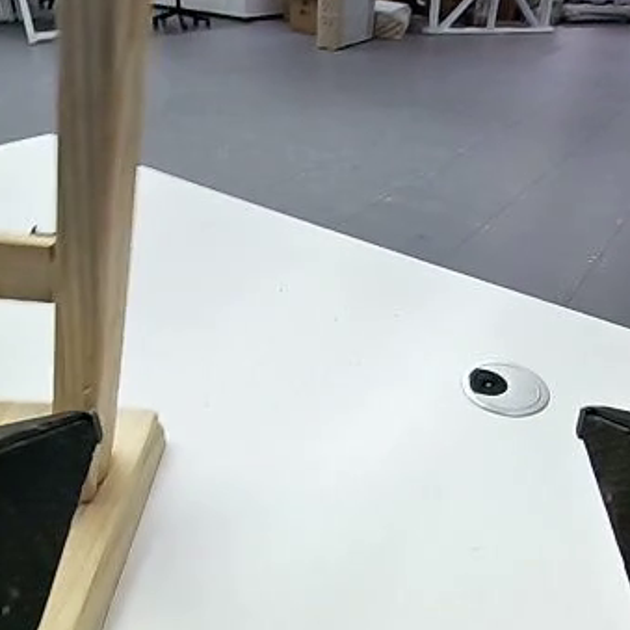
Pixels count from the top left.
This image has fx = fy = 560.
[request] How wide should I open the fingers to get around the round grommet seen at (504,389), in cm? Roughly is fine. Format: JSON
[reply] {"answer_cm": 6}
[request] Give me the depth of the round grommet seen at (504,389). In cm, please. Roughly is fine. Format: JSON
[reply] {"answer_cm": 39}
